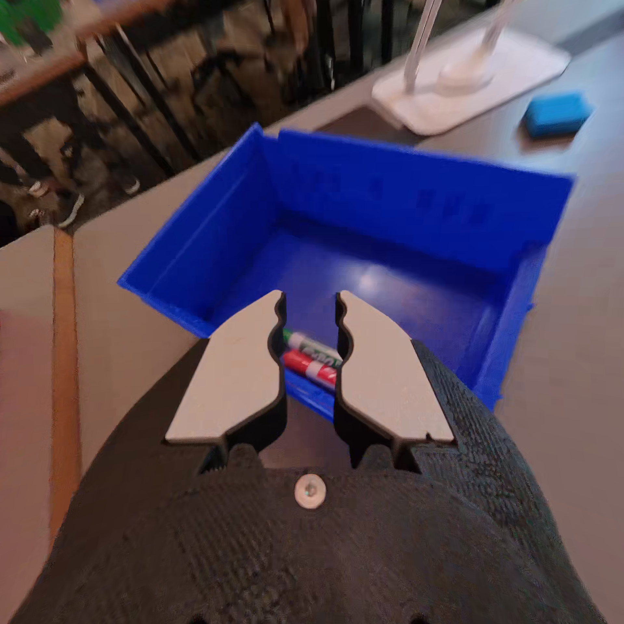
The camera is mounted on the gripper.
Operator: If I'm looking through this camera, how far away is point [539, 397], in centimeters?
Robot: 21.3 cm
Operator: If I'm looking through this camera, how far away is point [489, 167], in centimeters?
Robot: 19.3 cm
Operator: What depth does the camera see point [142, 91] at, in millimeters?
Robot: 2168 mm
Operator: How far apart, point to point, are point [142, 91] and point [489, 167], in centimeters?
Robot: 303.5 cm
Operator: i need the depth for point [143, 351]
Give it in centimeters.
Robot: 31.4 cm
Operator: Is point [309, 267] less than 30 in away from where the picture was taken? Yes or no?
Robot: Yes
